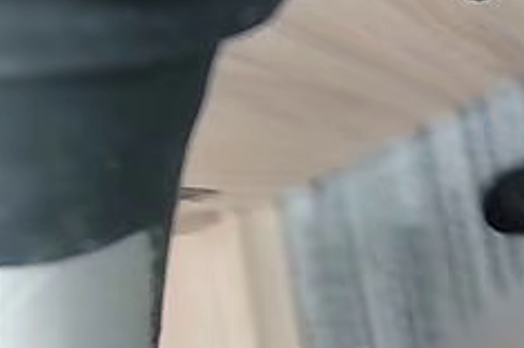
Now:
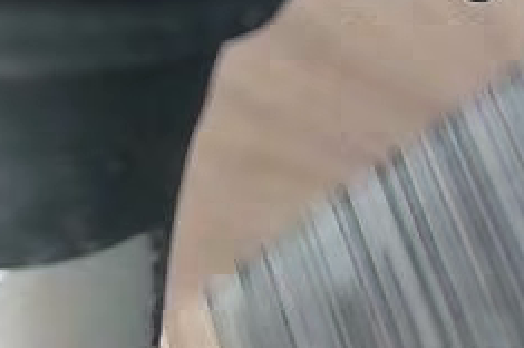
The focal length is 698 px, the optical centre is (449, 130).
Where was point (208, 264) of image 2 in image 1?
[282, 179]
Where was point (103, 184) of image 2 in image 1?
on the gripper
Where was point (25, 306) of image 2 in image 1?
on the gripper
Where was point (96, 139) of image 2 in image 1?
on the gripper
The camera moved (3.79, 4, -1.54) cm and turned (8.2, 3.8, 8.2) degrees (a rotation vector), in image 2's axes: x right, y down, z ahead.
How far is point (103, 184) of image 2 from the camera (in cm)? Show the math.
Same point in image 1: it moves with the camera, so can't triangulate
Estimated depth ≈ 6.1 cm
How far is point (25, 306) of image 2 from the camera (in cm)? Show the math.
Same point in image 1: it moves with the camera, so can't triangulate
Estimated depth ≈ 6.5 cm
